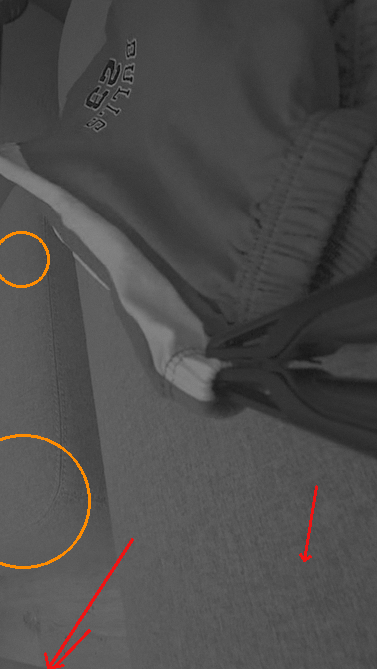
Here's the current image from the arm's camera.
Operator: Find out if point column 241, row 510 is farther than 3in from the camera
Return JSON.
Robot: {"estimate": true}
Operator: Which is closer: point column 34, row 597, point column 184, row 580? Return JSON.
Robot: {"estimate": "point column 184, row 580"}
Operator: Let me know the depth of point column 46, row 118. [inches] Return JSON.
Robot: {"estimate_in": 24.7}
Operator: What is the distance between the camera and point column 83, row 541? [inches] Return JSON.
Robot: {"estimate_in": 16.6}
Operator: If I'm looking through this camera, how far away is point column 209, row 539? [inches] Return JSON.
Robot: {"estimate_in": 6.4}
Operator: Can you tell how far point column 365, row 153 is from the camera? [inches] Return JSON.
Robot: {"estimate_in": 3.9}
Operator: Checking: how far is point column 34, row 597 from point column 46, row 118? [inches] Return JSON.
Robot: {"estimate_in": 47.8}
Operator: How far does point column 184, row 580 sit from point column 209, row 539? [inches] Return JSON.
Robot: {"estimate_in": 1.2}
